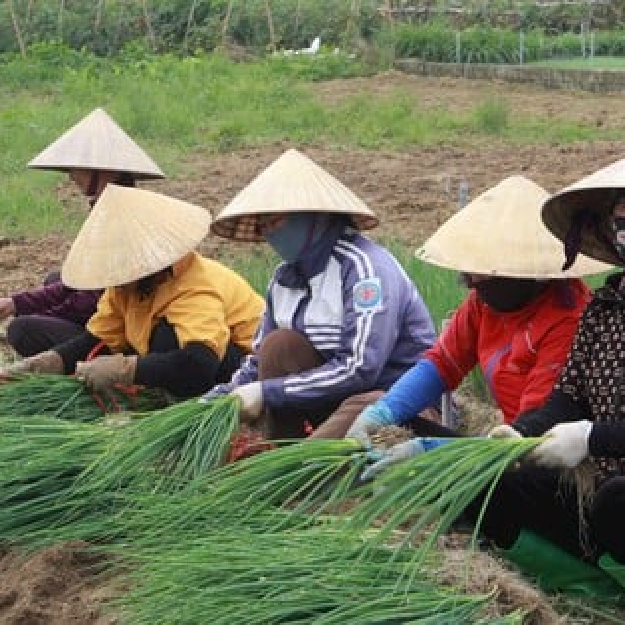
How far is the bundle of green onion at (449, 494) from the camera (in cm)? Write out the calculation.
Edge pixels: (351, 516), (532, 448)
True size ~ 35.9 cm
Size in the image = sqrt((532 - 351)**2 + (516 - 448)**2) = 193 px
Focal length ~ 1820 px
Distance from the camera = focal length * true size / size in the image = 1820 * 35.9 / 193 = 338.5 cm
